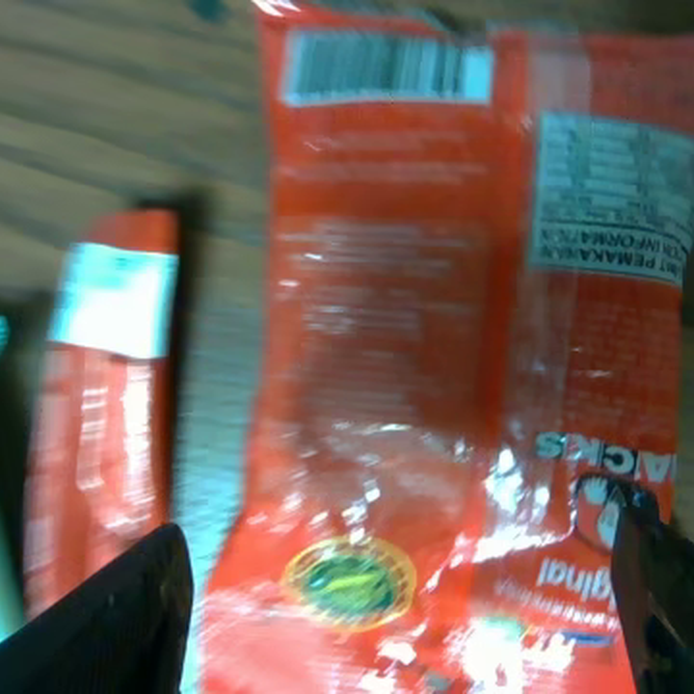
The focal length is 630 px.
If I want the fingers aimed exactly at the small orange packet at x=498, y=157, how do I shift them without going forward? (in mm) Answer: 22 right; 53 up
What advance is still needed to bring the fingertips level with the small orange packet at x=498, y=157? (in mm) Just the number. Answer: 57
